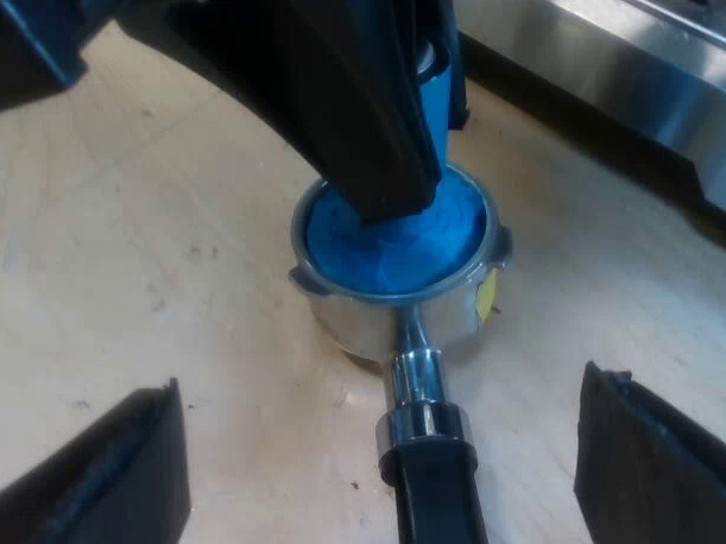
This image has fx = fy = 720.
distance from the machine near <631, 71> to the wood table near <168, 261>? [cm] approximately 16.8 cm
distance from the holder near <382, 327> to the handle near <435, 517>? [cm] approximately 5.2 cm
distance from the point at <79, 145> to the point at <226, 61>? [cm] approximately 16.4 cm
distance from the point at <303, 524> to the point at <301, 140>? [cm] approximately 10.4 cm
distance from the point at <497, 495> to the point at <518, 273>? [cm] approximately 7.8 cm
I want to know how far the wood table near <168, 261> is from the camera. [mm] approximately 253 mm
